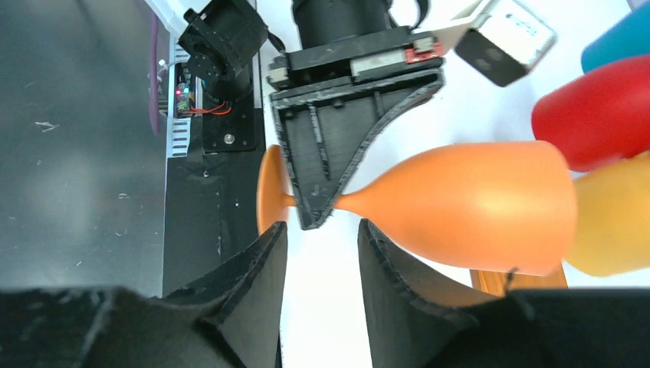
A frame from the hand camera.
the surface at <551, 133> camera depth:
29 centimetres
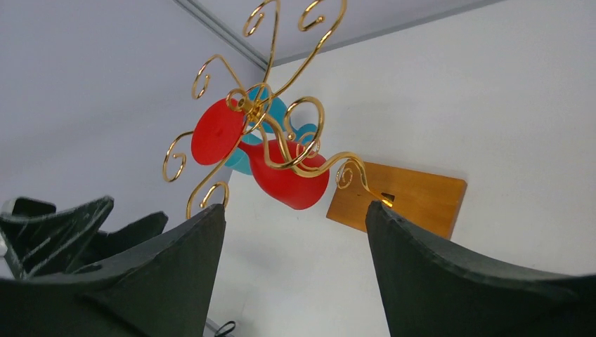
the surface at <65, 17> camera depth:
61 centimetres
